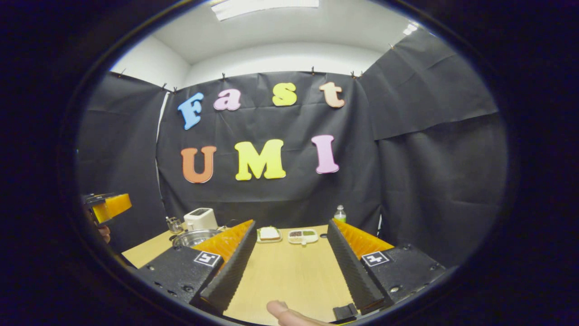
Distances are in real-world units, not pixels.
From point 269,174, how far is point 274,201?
0.721ft

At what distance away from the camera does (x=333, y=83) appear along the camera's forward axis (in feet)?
3.47

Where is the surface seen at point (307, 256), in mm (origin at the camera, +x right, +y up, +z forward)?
(77, -448, 530)

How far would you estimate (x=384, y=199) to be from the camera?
905mm

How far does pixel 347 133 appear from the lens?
1.02 meters

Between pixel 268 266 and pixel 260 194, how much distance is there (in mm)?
606

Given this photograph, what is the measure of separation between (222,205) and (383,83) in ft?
5.29

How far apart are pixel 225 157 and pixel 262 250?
75.5 centimetres

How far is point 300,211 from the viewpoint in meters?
0.99

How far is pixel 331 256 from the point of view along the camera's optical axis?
1.646 ft

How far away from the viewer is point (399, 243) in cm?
65.1

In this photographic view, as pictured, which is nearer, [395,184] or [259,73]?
[395,184]

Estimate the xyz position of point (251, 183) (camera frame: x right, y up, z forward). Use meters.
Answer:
(-0.278, -0.133, 1.004)

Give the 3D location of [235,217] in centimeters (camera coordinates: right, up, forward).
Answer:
(-40.4, -42.3, 96.8)

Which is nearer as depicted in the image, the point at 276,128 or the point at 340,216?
the point at 340,216

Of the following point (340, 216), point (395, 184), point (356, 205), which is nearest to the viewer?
point (340, 216)

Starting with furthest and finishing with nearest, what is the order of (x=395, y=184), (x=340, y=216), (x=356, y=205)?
(x=356, y=205) → (x=395, y=184) → (x=340, y=216)

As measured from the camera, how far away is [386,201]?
0.86m

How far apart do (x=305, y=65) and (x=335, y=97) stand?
593 mm

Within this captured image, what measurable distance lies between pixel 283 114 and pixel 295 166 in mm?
457

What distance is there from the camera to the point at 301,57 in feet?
3.91

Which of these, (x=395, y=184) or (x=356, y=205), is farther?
(x=356, y=205)

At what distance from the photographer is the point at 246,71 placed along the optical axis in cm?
119.6
